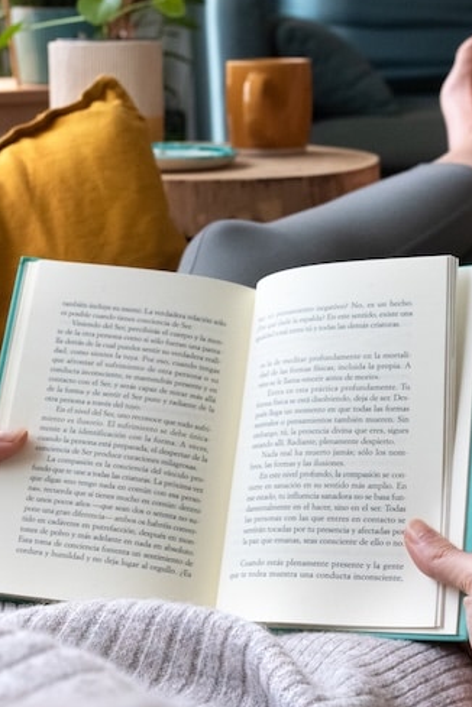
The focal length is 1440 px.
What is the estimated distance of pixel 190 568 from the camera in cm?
85

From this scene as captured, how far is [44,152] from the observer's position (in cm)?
113

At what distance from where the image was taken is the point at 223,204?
1.59 meters

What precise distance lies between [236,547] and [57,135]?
443mm

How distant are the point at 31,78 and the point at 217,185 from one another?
0.72 metres

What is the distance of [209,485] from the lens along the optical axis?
34.6 inches

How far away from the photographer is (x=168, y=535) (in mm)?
858

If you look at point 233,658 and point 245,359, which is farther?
point 245,359

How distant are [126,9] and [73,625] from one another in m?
1.28

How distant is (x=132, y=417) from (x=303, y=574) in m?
0.14

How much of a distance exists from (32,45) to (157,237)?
1136 mm

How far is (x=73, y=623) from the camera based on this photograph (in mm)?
779

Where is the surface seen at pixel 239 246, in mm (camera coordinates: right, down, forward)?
(3, -81, 1087)

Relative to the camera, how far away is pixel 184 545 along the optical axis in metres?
0.86

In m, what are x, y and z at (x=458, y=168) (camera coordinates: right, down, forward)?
(0.22, -0.18, 1.44)

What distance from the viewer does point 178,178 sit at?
1575 mm

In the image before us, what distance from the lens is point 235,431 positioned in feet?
2.94

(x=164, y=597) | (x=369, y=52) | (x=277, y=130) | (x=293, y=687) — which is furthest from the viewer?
(x=369, y=52)

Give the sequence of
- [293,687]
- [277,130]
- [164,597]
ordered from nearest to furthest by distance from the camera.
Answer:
[293,687] → [164,597] → [277,130]

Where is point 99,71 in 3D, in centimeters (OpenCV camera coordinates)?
(-16, -32, 164)

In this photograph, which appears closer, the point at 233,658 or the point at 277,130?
the point at 233,658

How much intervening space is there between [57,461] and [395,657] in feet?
0.74

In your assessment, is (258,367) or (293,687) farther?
(258,367)
